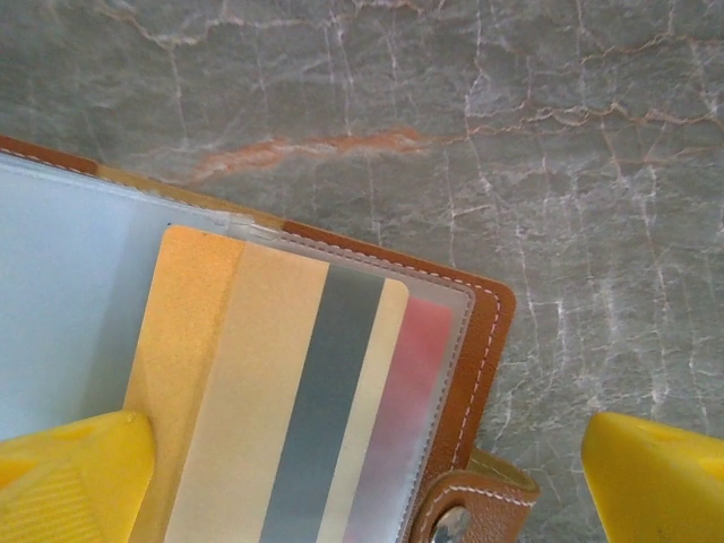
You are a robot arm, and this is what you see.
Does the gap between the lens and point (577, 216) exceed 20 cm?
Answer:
no
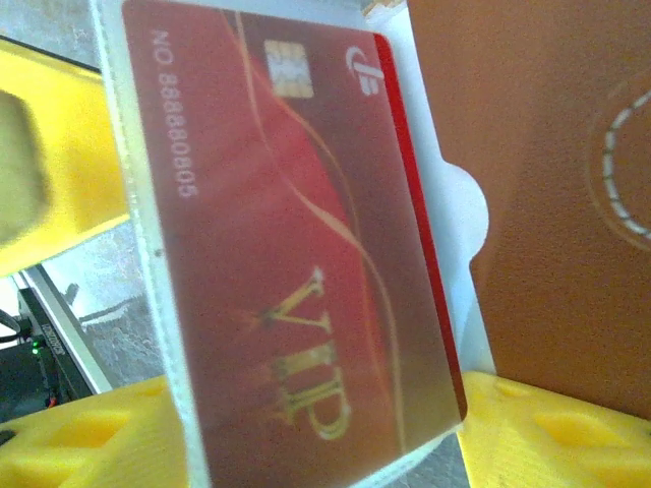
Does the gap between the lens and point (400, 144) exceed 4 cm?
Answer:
yes
